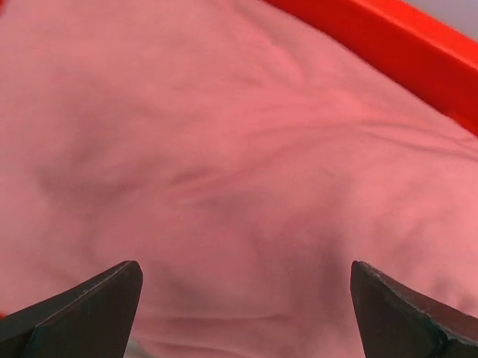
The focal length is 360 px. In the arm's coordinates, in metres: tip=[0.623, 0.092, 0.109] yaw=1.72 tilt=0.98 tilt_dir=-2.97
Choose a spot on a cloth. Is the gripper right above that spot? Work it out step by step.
Cloth: at (177, 128)
Going straight down, the gripper lands at: (248, 267)
Offset right in the image ≈ -0.039 m
Offset up in the image ≈ 0.073 m
Image right, in the arm's axes = (cos(yaw), sin(yaw)) = (cos(1.72), sin(1.72)) = (-0.149, 0.989)
Image up, in the arm's axes = (-sin(yaw), cos(yaw)) = (-0.989, -0.149)
Move = offset right × image right + offset up × image up = -0.039 × (-0.149, 0.989) + 0.073 × (-0.989, -0.149) = (-0.066, -0.049) m
Goal = tip + move = (0.623, 0.092) + (-0.066, -0.049) = (0.557, 0.043) m
Distance to move = √((-0.066)² + (-0.049)²) = 0.082 m
Lined up (within 0.02 m)? 0.082 ≥ 0.02, so no
